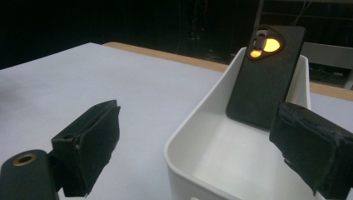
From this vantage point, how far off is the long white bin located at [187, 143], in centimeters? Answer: 17.2
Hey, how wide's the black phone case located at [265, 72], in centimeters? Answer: 7.5
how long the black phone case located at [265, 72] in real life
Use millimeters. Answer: 163
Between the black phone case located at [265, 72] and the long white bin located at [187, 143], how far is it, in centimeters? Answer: 18.7
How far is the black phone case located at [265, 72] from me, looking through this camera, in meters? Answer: 0.280
